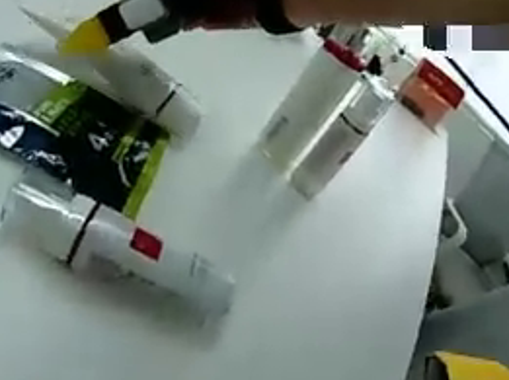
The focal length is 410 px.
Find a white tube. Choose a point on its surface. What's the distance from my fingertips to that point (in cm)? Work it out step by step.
Where the fingertips would meet: at (188, 334), depth ≈ 12.4 cm
White tube: at (84, 234), depth ≈ 18.6 cm
Ahead = object depth − fingertip depth = 18.6 − 12.4 = 6.2 cm
Right of the fingertips ≈ -5.0 cm
Down from the fingertips ≈ -2.3 cm
Straight-line distance = √(ahead² + right² + down²) = √(6.2² + (-5.0)² + (-2.3)²) = 8.3 cm
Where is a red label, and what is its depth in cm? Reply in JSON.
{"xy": [145, 244], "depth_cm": 19.5}
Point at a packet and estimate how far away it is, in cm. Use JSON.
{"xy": [12, 100], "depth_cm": 26.3}
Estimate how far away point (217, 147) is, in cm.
37.0
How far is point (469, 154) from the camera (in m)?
2.110
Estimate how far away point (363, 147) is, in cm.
62.7
